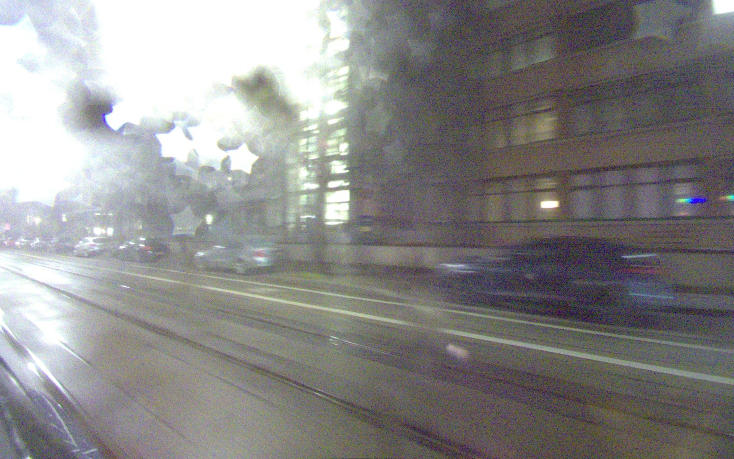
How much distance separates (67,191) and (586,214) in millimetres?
40059

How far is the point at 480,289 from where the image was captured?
831 cm

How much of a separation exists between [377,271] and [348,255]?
242 centimetres

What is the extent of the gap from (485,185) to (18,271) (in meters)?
24.1

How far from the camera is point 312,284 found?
1183 cm

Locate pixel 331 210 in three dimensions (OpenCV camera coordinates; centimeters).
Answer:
(-194, -108, 2457)

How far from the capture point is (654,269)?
6524 millimetres

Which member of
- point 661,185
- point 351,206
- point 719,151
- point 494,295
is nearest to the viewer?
point 494,295

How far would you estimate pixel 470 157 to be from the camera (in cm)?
2117

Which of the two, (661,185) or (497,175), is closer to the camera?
(661,185)

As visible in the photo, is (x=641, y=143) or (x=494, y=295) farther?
(x=641, y=143)

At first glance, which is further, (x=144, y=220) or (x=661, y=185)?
(x=144, y=220)

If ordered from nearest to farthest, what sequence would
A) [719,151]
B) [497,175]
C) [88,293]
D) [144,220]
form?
[88,293]
[719,151]
[497,175]
[144,220]

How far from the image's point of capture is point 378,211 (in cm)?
2392

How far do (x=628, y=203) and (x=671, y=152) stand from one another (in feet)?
8.94

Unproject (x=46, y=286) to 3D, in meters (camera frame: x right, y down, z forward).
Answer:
(-9.90, 1.78, 11.98)

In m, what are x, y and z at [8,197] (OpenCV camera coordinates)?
(-47.03, -3.98, 50.90)

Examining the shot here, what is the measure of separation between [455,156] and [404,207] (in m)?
4.33

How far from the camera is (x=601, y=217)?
18935 millimetres

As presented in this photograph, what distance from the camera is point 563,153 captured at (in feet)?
65.1

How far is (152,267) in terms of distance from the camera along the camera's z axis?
65.2ft

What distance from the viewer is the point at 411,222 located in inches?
830

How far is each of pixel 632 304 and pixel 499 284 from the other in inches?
90.1
